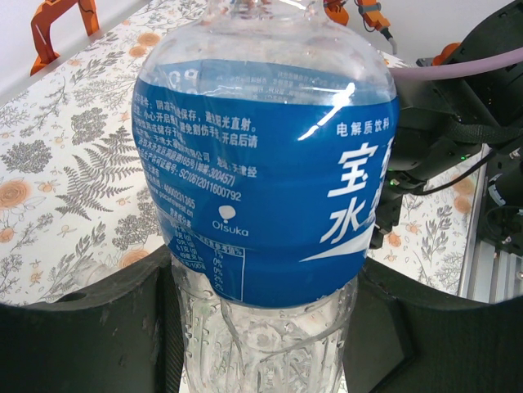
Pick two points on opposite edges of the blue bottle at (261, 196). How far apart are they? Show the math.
Actual size ≈ 5.3 cm
Edges: (152, 196), (379, 196)
Size in the image = 379 - 152 = 227 px
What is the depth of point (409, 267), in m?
0.432
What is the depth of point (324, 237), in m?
0.066
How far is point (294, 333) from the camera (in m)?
0.088
